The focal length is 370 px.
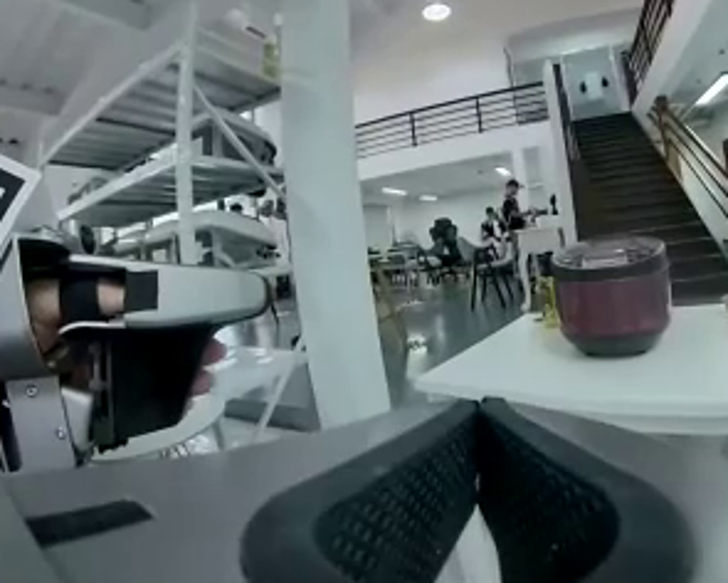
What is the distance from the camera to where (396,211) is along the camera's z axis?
8742 mm

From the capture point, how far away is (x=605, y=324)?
0.61m

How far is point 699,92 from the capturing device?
329.5 centimetres

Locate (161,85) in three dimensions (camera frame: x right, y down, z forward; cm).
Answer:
(-94.6, -84.3, 149.9)

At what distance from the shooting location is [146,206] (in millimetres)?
2091

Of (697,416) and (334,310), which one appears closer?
(697,416)

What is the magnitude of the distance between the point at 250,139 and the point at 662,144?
16.238ft

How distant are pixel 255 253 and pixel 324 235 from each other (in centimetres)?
32.0

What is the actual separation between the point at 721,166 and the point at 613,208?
1456mm

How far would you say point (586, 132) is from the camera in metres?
5.06

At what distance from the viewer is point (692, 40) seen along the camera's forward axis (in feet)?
6.58

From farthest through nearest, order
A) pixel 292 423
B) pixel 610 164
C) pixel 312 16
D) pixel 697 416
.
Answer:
pixel 610 164 → pixel 292 423 → pixel 312 16 → pixel 697 416

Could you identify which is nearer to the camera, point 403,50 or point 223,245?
point 223,245

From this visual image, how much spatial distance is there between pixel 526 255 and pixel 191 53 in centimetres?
291.0

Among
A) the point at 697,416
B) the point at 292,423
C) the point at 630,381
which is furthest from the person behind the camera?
the point at 292,423

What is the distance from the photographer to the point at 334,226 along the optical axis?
61.42 inches

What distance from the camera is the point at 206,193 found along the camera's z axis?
197.8cm

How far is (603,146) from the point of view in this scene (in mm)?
4526

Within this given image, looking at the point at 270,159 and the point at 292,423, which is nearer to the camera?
the point at 270,159

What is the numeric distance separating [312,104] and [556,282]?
49.27 inches

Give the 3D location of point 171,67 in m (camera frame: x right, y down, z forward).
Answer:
(-0.839, -0.847, 1.365)

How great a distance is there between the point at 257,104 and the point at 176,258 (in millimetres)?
846

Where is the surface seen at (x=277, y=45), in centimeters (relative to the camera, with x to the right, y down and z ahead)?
(-46.5, -109.9, 155.5)
